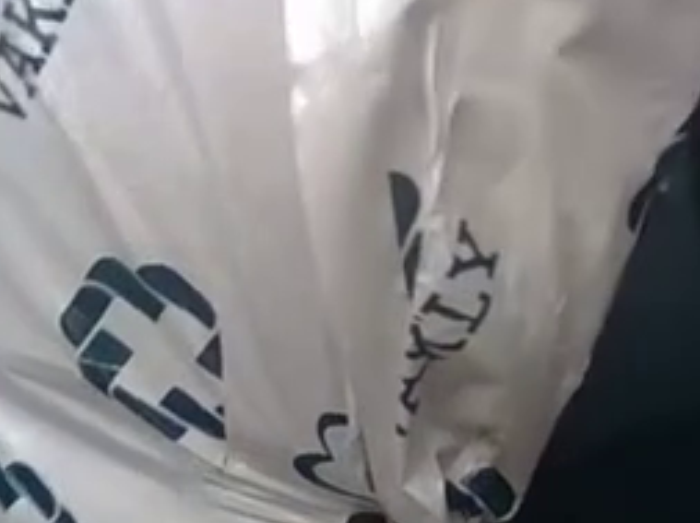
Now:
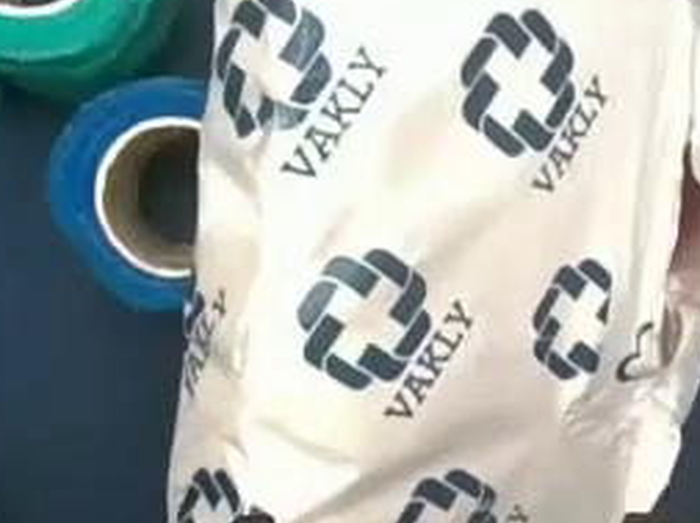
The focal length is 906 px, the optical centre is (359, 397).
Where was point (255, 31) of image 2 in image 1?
out of view
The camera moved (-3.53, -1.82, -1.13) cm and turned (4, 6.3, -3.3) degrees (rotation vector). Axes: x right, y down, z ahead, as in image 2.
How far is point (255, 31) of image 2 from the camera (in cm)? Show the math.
In image 1: out of view, so can't triangulate
Estimated depth ≈ 14.2 cm
